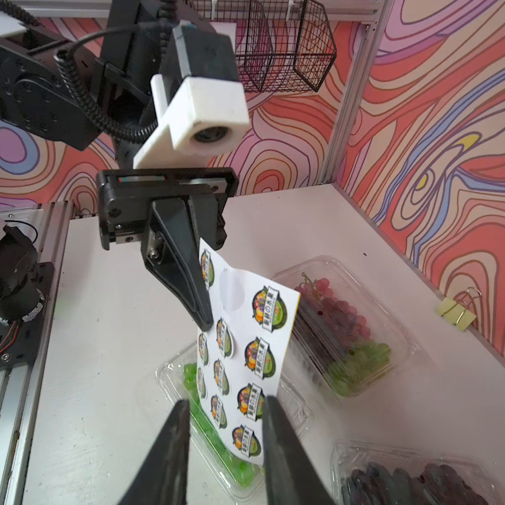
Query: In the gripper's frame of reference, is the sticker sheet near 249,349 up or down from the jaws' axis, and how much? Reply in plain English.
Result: The up/down offset of the sticker sheet near 249,349 from the tool axis, in the tool frame, is 2.8 cm down.
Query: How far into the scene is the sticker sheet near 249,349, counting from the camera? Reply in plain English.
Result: From the viewpoint of this photo, the sticker sheet near 249,349 is 15.7 cm away.
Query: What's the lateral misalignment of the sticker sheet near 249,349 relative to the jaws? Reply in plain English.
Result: Taken left-right from the claw, the sticker sheet near 249,349 is located 1.0 cm to the right.
